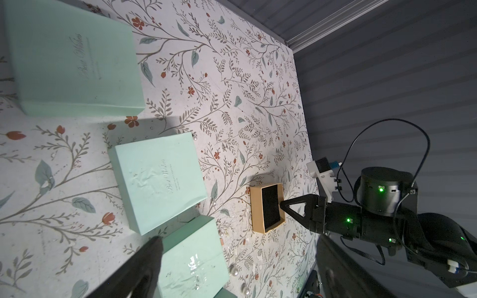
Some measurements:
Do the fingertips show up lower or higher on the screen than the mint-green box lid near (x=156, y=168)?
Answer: lower
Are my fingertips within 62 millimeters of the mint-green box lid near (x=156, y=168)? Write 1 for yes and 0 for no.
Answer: 0
